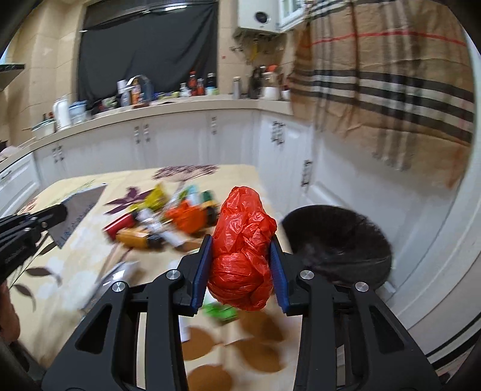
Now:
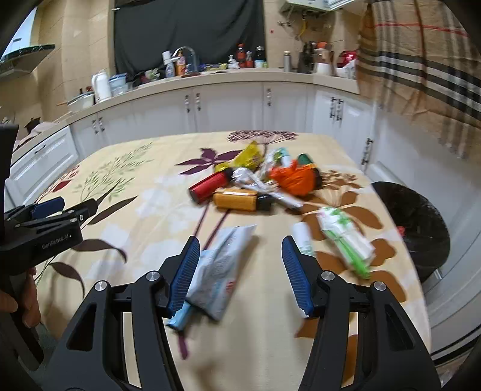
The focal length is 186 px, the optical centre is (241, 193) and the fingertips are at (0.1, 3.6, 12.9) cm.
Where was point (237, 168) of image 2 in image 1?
[141, 210]
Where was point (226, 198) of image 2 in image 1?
[125, 238]
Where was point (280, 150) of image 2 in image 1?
[189, 187]
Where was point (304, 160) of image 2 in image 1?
[203, 198]
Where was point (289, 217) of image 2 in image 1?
[174, 254]
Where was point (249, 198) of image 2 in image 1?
[140, 239]
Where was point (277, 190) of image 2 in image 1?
[171, 229]
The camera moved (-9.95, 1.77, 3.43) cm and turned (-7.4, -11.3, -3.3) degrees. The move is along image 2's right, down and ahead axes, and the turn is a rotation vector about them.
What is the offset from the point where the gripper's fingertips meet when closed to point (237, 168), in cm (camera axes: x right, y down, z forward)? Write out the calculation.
In image 1: (141, 210)
Lens distortion: too large to triangulate
Estimated depth ≈ 26.8 cm
Right of the camera = (x − centre x) × depth ÷ focal length = (237 − 241) × 26.8 ÷ 186 = -0.6 cm
Down from the camera = (y − centre y) × depth ÷ focal length = (168 − 193) × 26.8 ÷ 186 = -3.6 cm
From the fingertips = (right, down, depth) − fingertips = (-0.6, -3.6, 26.8) − (0.1, 3.6, 12.9) = (-0.7, -7.2, 13.9) cm
Between the fingers? no
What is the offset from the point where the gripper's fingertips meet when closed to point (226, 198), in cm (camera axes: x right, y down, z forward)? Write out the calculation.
In image 1: (125, 238)
Lens distortion: too large to triangulate
Estimated depth ≈ 21.6 cm
Right of the camera = (x − centre x) × depth ÷ focal length = (226 − 241) × 21.6 ÷ 186 = -1.7 cm
Down from the camera = (y − centre y) × depth ÷ focal length = (198 − 193) × 21.6 ÷ 186 = 0.6 cm
From the fingertips = (right, down, depth) − fingertips = (-1.7, 0.6, 21.6) − (0.1, 3.6, 12.9) = (-1.8, -3.0, 8.7) cm
Between the fingers? no
